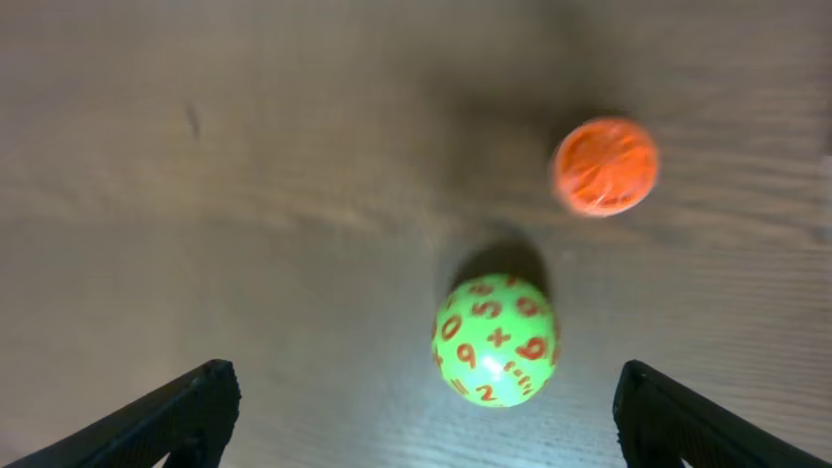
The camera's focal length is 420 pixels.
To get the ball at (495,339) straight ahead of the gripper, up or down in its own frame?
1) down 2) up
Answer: 1) down
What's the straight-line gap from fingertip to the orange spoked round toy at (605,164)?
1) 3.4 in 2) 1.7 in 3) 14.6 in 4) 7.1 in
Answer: 4) 7.1 in
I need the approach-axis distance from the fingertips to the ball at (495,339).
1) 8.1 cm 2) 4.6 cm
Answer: 1) 8.1 cm
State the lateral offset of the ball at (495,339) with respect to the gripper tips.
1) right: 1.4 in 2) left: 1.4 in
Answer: 1) right: 1.4 in
